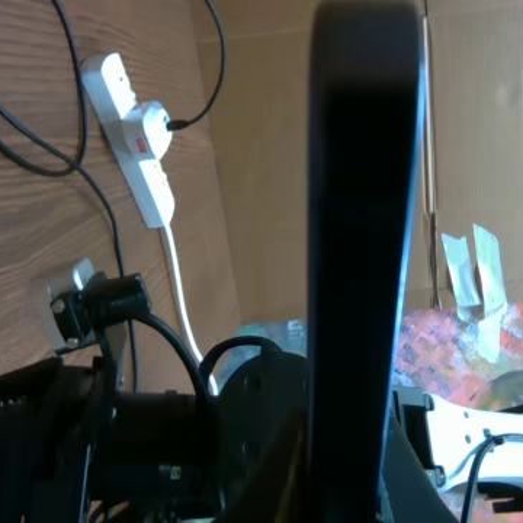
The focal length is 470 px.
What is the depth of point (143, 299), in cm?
23.9
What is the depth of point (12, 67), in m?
0.362
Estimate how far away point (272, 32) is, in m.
0.899
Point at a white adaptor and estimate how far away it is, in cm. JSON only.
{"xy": [132, 121], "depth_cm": 48.7}
